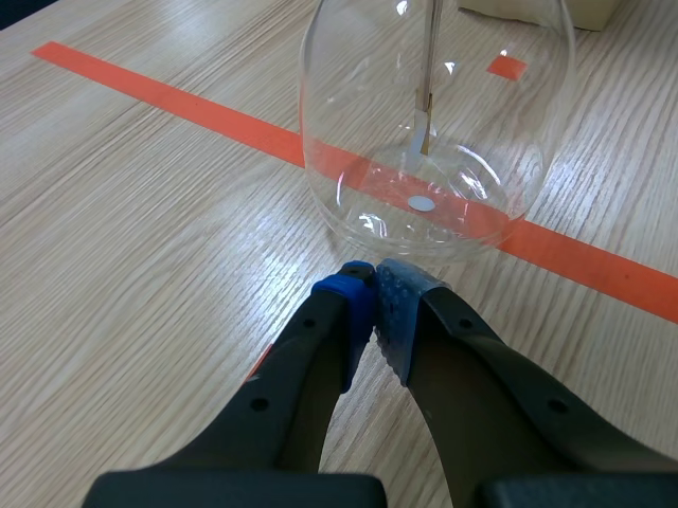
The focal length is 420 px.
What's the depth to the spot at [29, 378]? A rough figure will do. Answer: About 16 cm
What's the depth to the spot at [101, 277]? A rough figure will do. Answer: About 19 cm
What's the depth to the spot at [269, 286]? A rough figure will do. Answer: About 17 cm
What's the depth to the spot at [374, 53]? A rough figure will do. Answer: About 26 cm
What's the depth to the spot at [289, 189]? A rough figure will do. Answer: About 20 cm
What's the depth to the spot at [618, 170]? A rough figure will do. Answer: About 19 cm
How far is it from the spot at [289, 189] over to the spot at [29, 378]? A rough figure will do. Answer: About 13 cm
